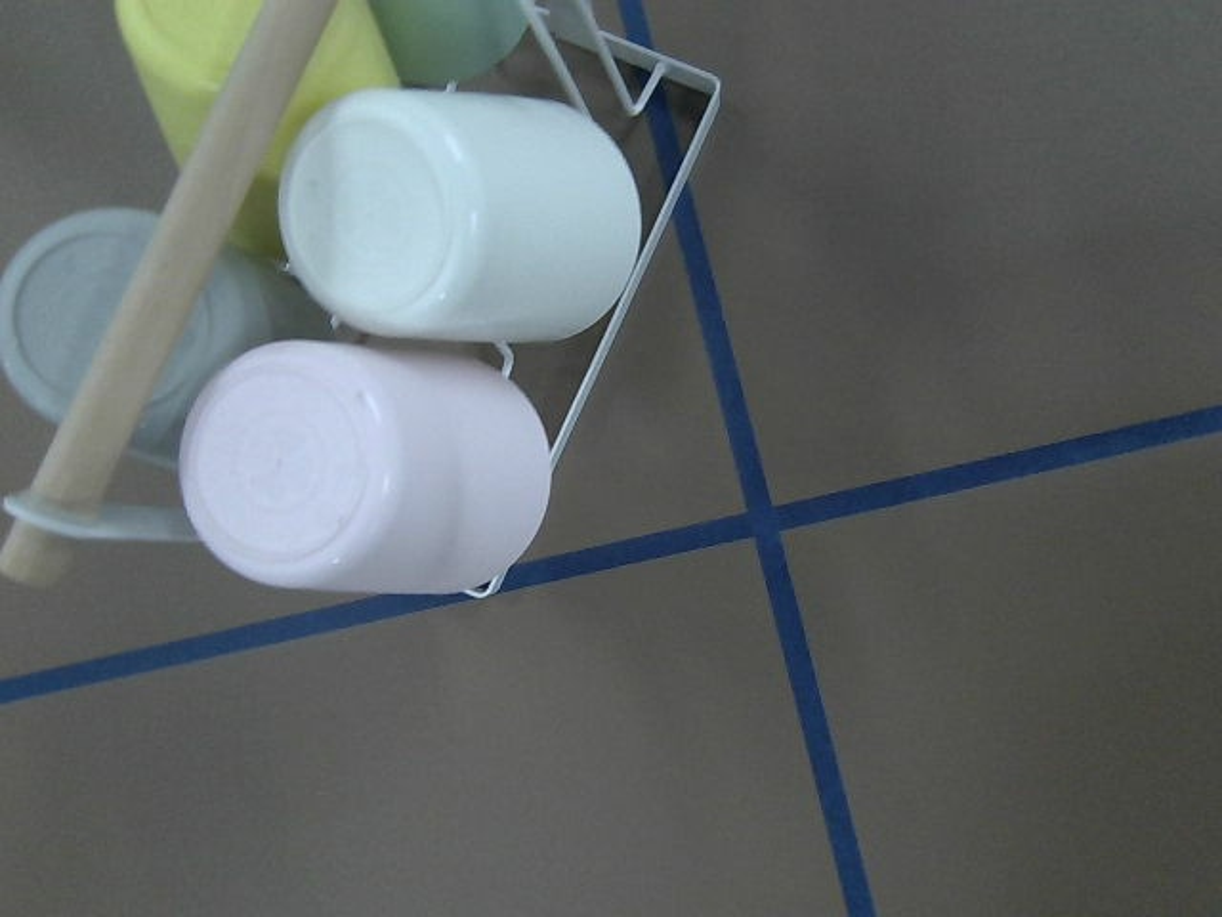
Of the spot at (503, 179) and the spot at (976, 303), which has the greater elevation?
the spot at (503, 179)

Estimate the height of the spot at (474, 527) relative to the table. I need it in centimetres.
about 12.5cm

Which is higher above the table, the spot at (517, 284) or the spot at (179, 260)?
the spot at (179, 260)

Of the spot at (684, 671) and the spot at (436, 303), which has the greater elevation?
the spot at (436, 303)

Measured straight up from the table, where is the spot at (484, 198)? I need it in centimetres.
about 15.7cm

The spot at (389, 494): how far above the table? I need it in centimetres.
about 16.0cm

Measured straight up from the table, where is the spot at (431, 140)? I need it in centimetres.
about 16.3cm

